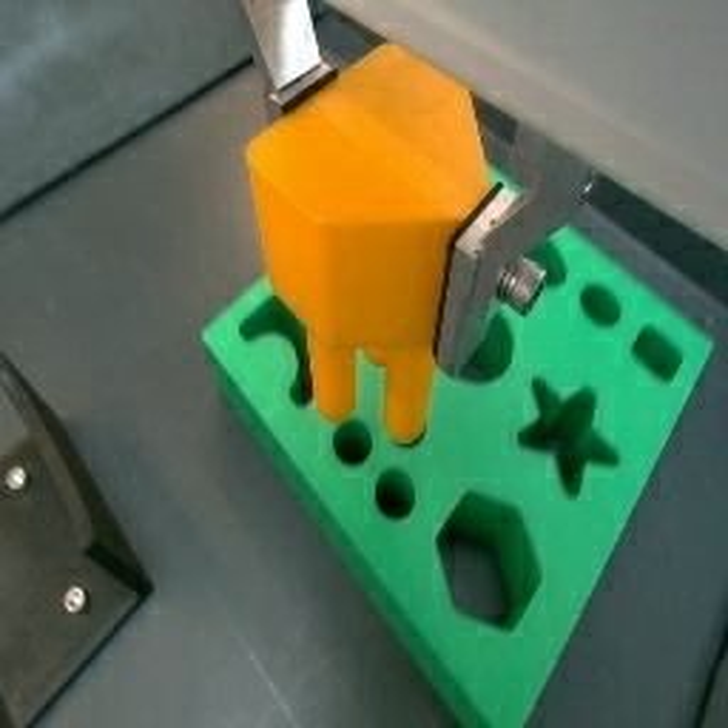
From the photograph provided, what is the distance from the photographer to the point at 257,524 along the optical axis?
273 mm

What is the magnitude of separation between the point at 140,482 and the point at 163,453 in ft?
0.061

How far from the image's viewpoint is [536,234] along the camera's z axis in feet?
0.324

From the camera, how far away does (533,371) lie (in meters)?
0.265

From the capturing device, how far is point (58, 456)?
227mm

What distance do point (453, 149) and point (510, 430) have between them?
0.158 m

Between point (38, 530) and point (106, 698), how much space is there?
0.086 meters

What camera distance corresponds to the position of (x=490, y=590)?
26.0 cm

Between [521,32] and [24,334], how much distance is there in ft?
1.229

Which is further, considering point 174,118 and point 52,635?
point 174,118

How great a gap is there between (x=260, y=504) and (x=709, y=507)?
0.290 metres

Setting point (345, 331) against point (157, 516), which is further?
point (157, 516)

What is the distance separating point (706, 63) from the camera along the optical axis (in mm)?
54

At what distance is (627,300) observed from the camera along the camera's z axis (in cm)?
29.0

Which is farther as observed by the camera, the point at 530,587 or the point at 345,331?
the point at 530,587

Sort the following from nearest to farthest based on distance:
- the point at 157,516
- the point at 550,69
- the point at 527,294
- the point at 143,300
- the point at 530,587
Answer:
the point at 550,69
the point at 527,294
the point at 530,587
the point at 157,516
the point at 143,300

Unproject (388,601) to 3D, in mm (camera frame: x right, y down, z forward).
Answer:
(16, 90, 223)

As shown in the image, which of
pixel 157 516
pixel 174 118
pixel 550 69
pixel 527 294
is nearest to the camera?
pixel 550 69

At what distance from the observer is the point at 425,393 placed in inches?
6.61

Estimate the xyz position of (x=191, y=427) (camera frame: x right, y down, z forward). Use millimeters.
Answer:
(-110, 32, 298)

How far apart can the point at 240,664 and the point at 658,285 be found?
1.229ft

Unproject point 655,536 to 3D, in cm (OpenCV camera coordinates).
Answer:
(18.9, 8.2, 27.7)

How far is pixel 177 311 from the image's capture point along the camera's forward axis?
0.337 meters
